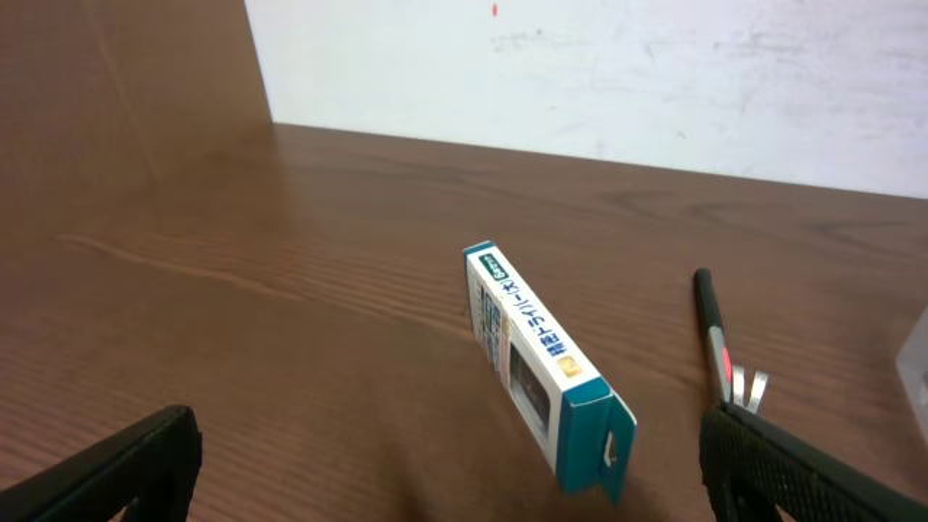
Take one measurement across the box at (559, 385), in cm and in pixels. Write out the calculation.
Real span ≈ 15.8 cm
Edge pixels: (479, 243), (620, 492)
Span in the image = √((620 - 479)² + (492 - 243)²) = 286 px
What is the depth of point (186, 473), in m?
0.08
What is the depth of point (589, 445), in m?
0.22
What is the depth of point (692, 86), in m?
0.52
